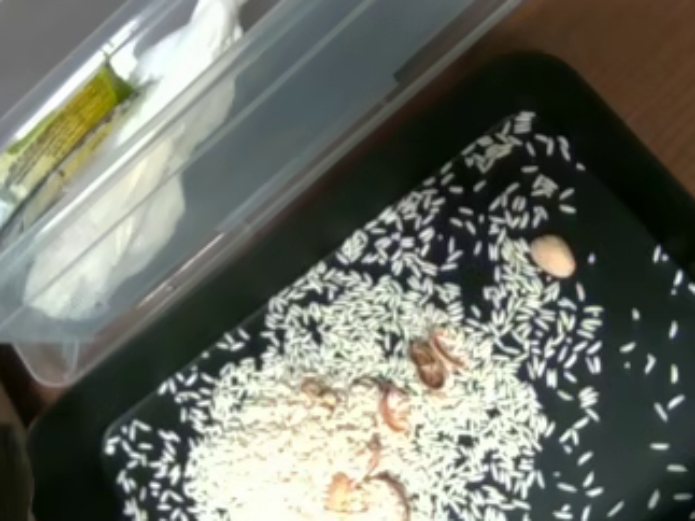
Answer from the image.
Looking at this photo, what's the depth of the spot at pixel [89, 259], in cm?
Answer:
27.5cm
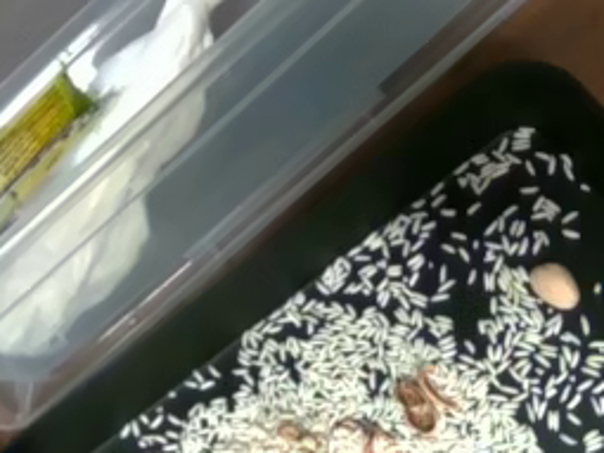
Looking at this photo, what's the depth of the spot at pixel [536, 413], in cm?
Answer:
26.5cm
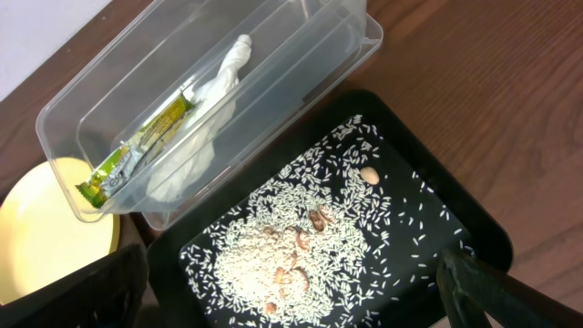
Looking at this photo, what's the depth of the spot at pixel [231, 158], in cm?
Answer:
30.8cm
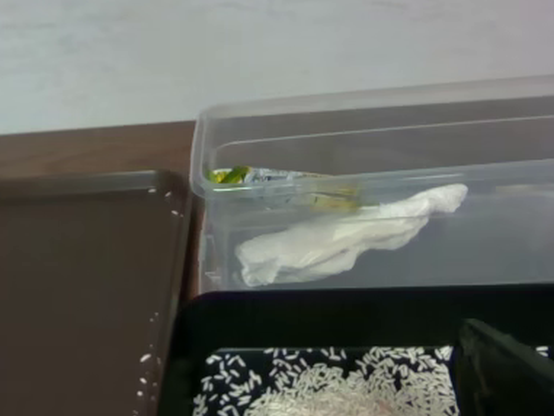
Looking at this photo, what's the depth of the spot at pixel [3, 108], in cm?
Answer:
58.0cm
